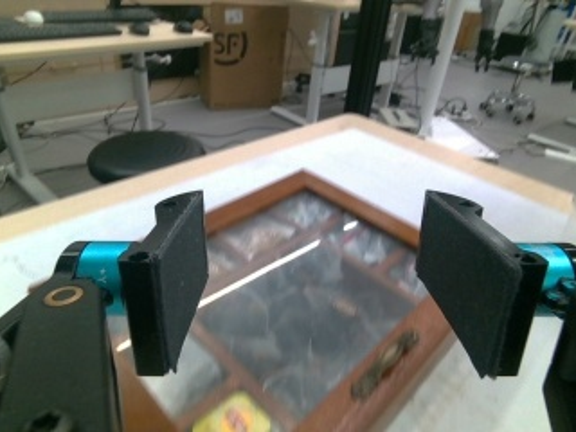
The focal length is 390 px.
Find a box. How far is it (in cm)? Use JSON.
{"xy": [243, 56], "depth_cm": 263.0}
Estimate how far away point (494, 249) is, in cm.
7.6
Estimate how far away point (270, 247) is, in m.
0.310
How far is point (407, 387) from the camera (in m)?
0.220
